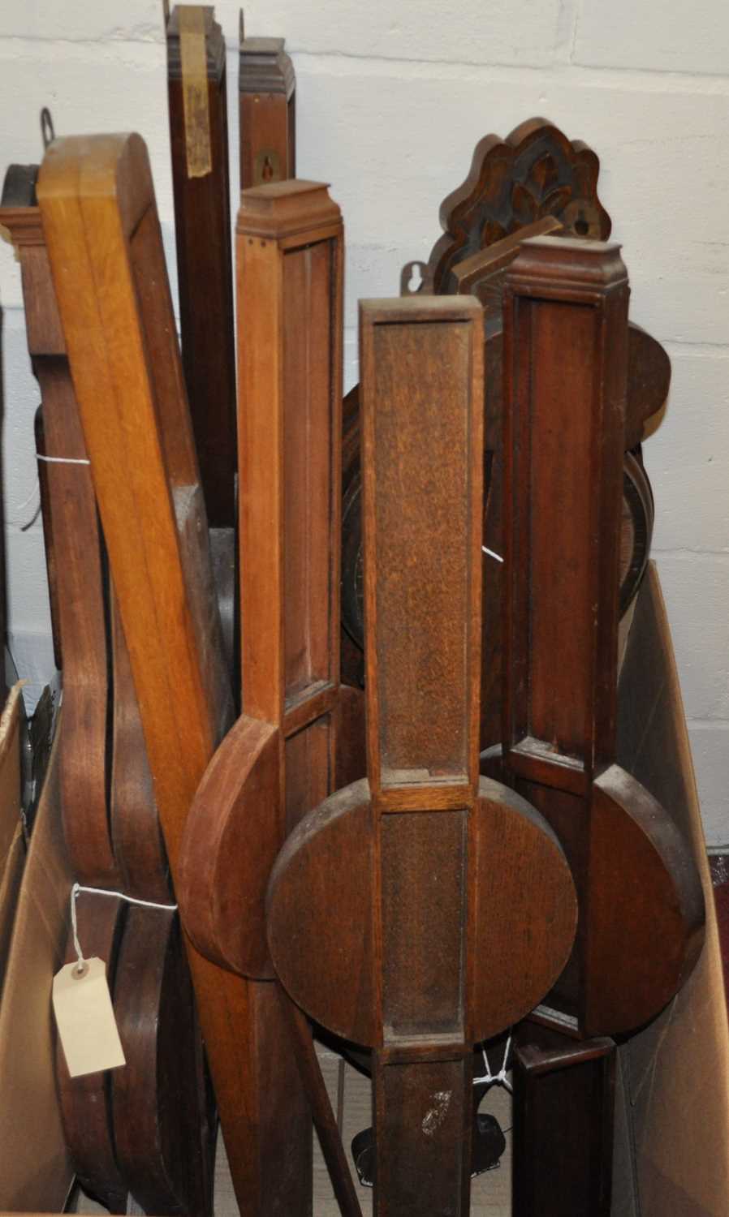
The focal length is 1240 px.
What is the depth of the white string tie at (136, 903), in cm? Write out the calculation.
Opposite edges: (69, 910), (176, 910)
True span: about 9.0 cm
Span in the image = 176 - 69 = 107 px
Depth = focal length * true span / span in the image = 1240 * 9.0 / 107 = 104.3 cm
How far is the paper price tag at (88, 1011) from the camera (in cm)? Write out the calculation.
Opposite edges: (73, 962), (97, 1074)
True span: about 8.9 cm
Span in the image = sqrt((97 - 73)^2 + (1074 - 962)^2) = 115 px
Depth = focal length * true span / span in the image = 1240 * 8.9 / 115 = 96.0 cm
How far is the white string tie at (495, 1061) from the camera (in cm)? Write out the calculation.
Opposite edges: (508, 1033), (507, 1092)
True span: about 5.6 cm
Span in the image = sqrt((508 - 507)^2 + (1092 - 1033)^2) = 59 px
Depth = focal length * true span / span in the image = 1240 * 5.6 / 59 = 117.7 cm
